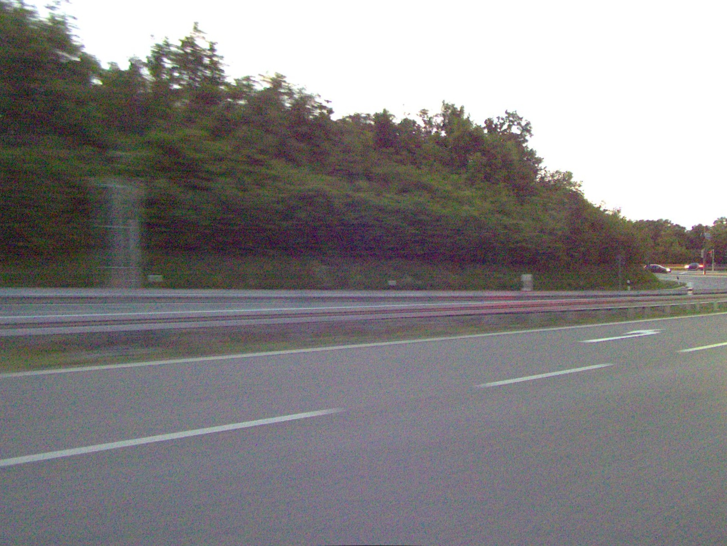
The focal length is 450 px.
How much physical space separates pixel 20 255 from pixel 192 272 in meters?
6.75

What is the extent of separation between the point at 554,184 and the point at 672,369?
46.4m

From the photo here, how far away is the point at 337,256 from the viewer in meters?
26.3

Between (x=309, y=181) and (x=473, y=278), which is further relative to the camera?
(x=473, y=278)

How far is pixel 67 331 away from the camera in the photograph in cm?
764

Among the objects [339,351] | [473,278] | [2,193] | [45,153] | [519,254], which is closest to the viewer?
[339,351]

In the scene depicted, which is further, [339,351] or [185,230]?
[185,230]

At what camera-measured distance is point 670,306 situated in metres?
21.3

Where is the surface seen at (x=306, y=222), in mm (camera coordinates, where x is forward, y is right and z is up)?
(24636, -3086, 2634)

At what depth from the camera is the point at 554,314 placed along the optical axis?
16.3m

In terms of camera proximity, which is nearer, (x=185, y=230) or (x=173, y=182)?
(x=185, y=230)

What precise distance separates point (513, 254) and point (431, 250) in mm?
8468

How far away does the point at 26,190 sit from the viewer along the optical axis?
62.9 feet

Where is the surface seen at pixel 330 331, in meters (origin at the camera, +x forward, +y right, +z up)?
(11.27, -0.84, -1.41)

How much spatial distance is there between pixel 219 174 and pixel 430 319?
16.2m

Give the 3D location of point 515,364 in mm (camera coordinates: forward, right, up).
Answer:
(7661, 2639, -1518)

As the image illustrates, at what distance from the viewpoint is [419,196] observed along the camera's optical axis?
30568 millimetres

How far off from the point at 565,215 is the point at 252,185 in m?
26.6

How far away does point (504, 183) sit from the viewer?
41.4 metres

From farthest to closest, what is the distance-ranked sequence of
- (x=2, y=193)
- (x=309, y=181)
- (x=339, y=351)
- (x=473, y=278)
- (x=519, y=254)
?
(x=519, y=254) → (x=473, y=278) → (x=309, y=181) → (x=2, y=193) → (x=339, y=351)

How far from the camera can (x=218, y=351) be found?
28.6 feet

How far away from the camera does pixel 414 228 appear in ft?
95.9

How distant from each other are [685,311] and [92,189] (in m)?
27.3
